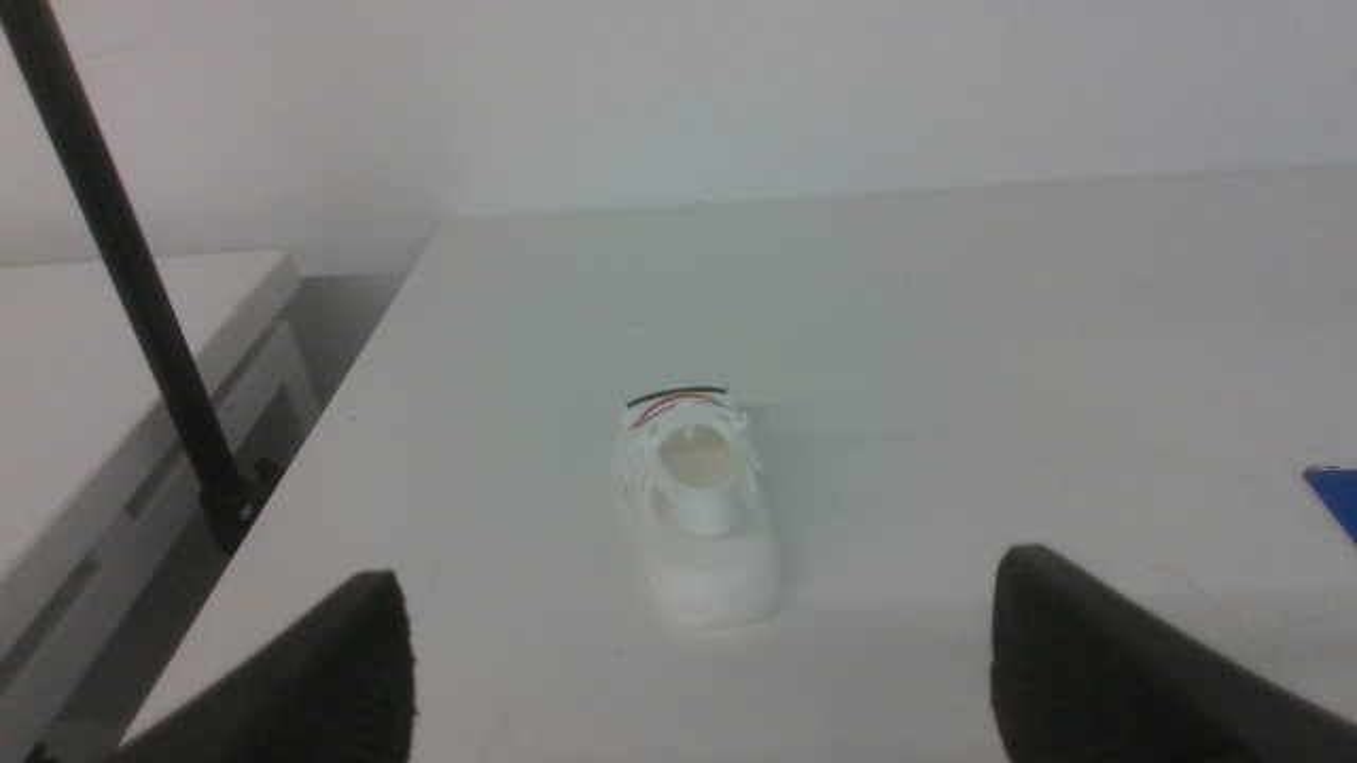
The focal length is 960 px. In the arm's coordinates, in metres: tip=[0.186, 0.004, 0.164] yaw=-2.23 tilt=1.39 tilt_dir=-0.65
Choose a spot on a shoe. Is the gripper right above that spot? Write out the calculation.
Shoe: pixel (698, 509)
Spot straight below the gripper: below the image
Error right in the image ≈ -0.004 m
Error up in the image ≈ 0.167 m
Image right, in the arm's axes = (cos(yaw), sin(yaw)) = (cos(-2.23), sin(-2.23)) = (-0.612, -0.790)
Image up, in the arm's axes = (-sin(yaw), cos(yaw)) = (0.790, -0.612)
Move = error right · image right + error up · image up = -0.004 · (-0.612, -0.790) + 0.167 · (0.790, -0.612) = (0.134, -0.099) m
Target = tip + move = (0.186, 0.004) + (0.134, -0.099) = (0.320, -0.095) m
Length of the move = √(0.134² + (-0.099)²) = 0.167 m
Lined up (within 0.02 m)? 0.167 ≥ 0.02, so no
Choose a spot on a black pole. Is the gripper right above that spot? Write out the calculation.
Black pole: pixel (138, 299)
Spot straight below the gripper: below the image
Error right in the image ≈ -0.249 m
Error up in the image ≈ 0.304 m
Image right, in the arm's axes = (cos(yaw), sin(yaw)) = (cos(-2.23), sin(-2.23)) = (-0.612, -0.790)
Image up, in the arm's axes = (-sin(yaw), cos(yaw)) = (0.790, -0.612)
Move = error right · image right + error up · image up = -0.249 · (-0.612, -0.790) + 0.304 · (0.790, -0.612) = (0.393, 0.011) m
Target = tip + move = (0.186, 0.004) + (0.393, 0.011) = (0.579, 0.015) m
Length of the move = √(0.393² + 0.011²) = 0.393 m
Lined up (within 0.02 m)? 0.393 ≥ 0.02, so no
